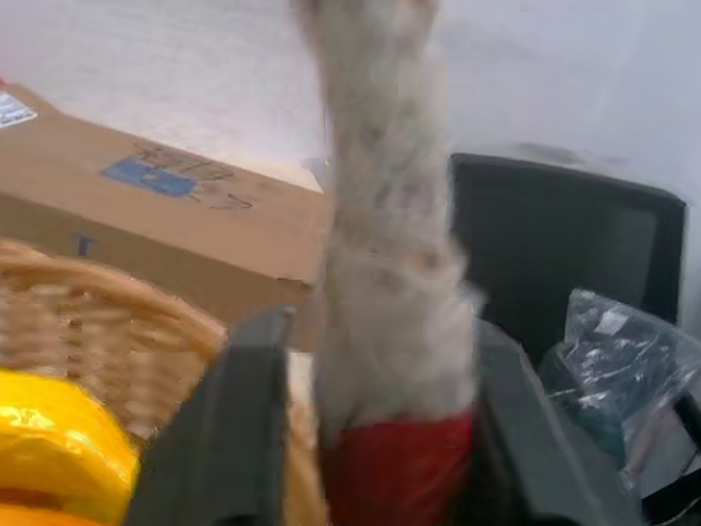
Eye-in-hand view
Q: Depth estimate for pixel 692,25, please. A rough figure will do.
A: 867 millimetres
Q: Estimate the distance from the camera to pixel 332,248. A rough figure will do.
A: 63 millimetres
Q: does pixel 677,354 sit further than 450 millimetres away from the lens
Answer yes or no.
A: Yes
Q: How far is pixel 599,202 from me, looking through this camera? A rough figure will do.
A: 914 millimetres
Q: I need the depth offset of pixel 574,350 relative to pixel 133,297, please. A rough figure will do.
A: 673 millimetres
Q: How far apart are pixel 574,350 and pixel 599,202 in real space, point to point? A rough figure will do.
A: 224 millimetres
